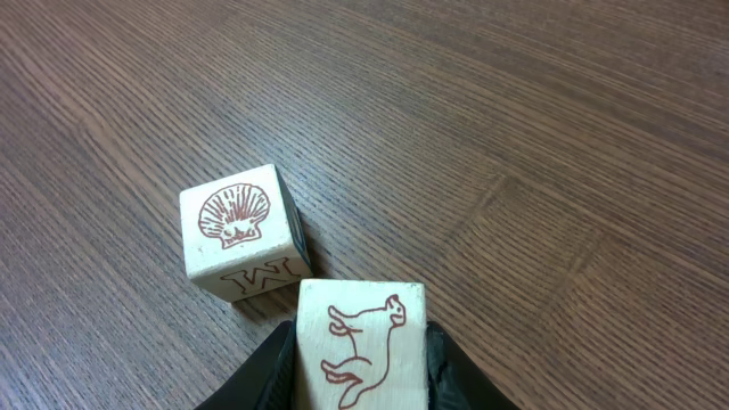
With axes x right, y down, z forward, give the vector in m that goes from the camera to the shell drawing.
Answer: (-0.036, 0.001, 0.107)
